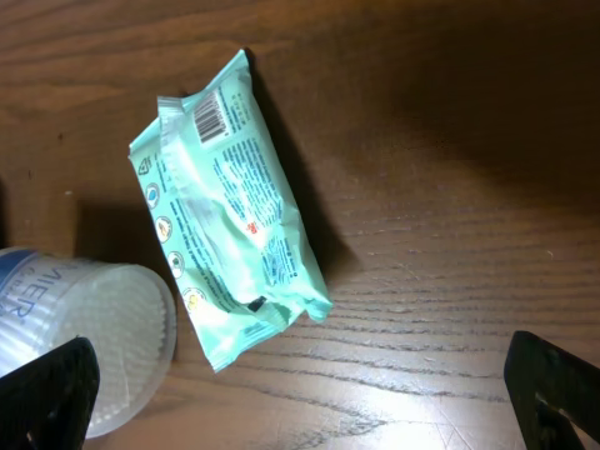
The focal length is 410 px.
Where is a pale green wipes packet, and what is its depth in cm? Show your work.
Pixel: (204, 158)
Endpoints: (184, 98), (270, 336)
Span in pixels = √((270 - 184)² + (336 - 98)²) = 253 px
Physical span ≈ 12.6 cm
Depth = focal length · physical span / span in pixels = 410 · 12.6 / 253 = 20.4 cm
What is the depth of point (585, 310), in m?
0.155
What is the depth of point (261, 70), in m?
0.199
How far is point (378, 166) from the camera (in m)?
0.181
